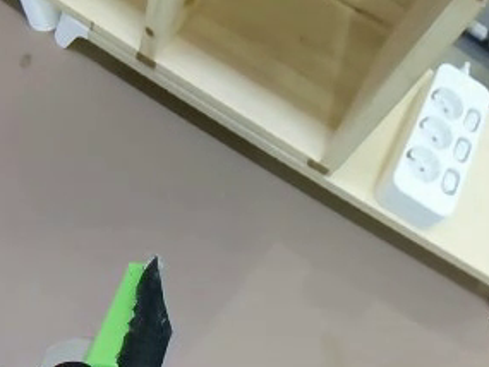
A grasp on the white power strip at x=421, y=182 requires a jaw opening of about 72mm.
